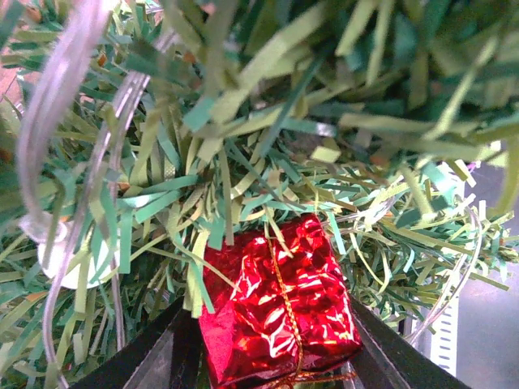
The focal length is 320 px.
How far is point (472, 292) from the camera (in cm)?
45.7
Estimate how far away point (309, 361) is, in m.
0.074
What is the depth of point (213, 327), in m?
0.078
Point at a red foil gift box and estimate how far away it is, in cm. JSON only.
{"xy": [251, 340], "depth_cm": 7.5}
